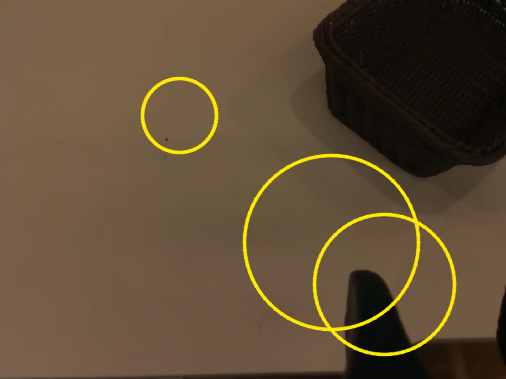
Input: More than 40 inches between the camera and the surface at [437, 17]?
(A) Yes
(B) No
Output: B
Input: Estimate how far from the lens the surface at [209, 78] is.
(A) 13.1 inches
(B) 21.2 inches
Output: B
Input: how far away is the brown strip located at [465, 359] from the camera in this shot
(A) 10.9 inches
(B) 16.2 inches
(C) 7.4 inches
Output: B
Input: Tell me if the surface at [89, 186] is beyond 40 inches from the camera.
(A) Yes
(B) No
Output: B
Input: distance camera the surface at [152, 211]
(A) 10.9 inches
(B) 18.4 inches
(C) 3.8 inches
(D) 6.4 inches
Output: B
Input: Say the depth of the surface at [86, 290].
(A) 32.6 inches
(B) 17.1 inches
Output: B
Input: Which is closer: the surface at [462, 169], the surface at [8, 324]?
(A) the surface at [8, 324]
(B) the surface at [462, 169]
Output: A
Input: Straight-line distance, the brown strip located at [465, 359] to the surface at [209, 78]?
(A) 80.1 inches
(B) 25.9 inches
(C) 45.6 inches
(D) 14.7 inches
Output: D
